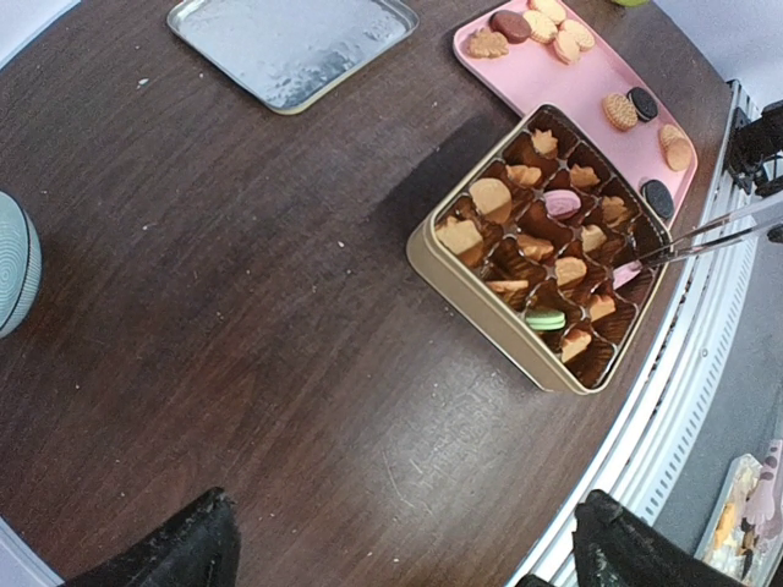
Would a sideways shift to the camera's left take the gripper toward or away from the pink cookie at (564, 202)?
away from
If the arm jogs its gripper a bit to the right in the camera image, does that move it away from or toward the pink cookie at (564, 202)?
toward
